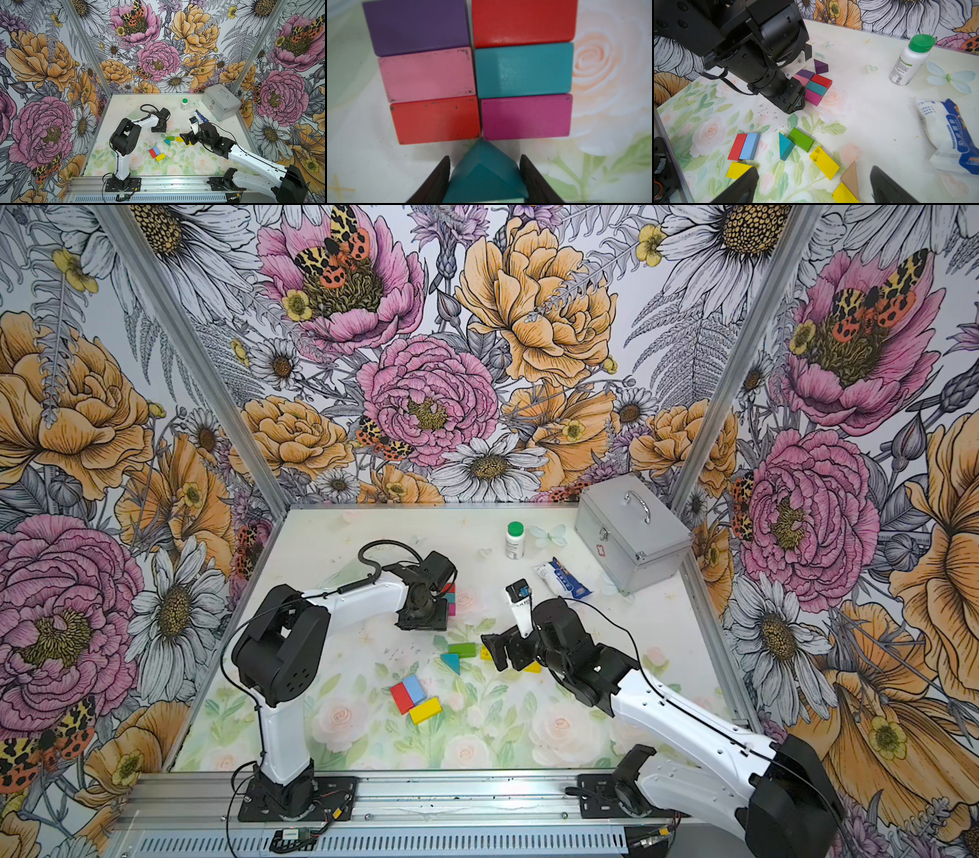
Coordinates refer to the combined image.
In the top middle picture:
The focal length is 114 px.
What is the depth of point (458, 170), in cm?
8.7
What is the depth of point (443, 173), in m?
0.075
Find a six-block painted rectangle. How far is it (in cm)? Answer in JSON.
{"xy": [427, 75], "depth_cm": 7.7}
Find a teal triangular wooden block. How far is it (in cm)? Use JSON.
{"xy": [485, 175], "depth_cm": 7.0}
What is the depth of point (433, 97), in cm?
8.0
